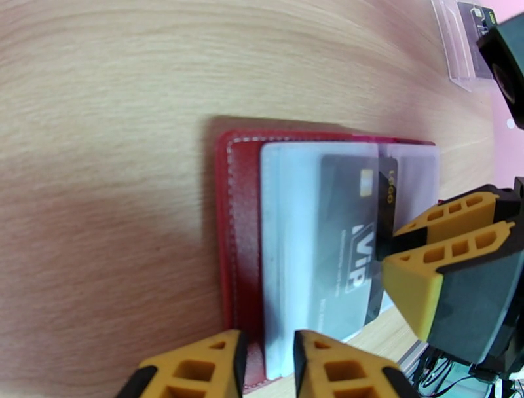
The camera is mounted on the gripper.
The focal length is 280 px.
The end effector reaches the card holder at (x=237, y=150) with its fingertips after moving 0.4 inches left, 2.4 inches up and 0.8 inches forward.
In its own frame, the gripper should go toward the grey credit card at (x=348, y=194) by 1.2 inches right and 1.6 inches up.
Along the gripper's pointing direction, the grey credit card at (x=348, y=194) lies ahead of the fingertips by 1.4 inches.
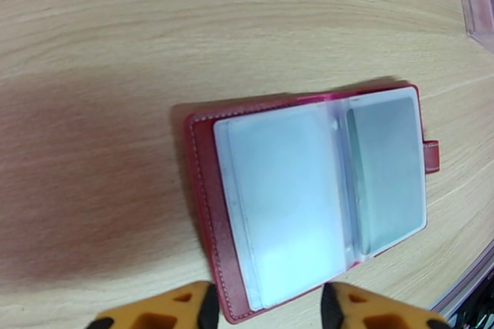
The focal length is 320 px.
The end effector reaches the red card holder at (x=200, y=140) with its fingertips after moving 1.1 inches left, 1.0 inches up and 2.2 inches forward.
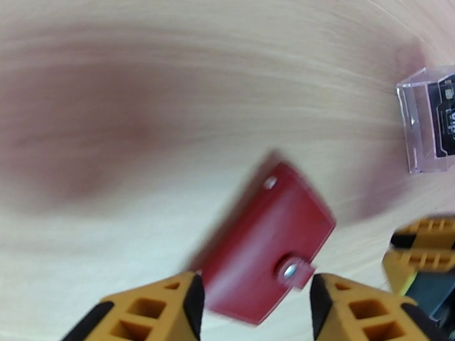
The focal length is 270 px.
The end effector reaches the dark credit card at (x=450, y=95) with its fingertips after moving 8.5 inches right, 1.5 inches up and 6.7 inches forward.
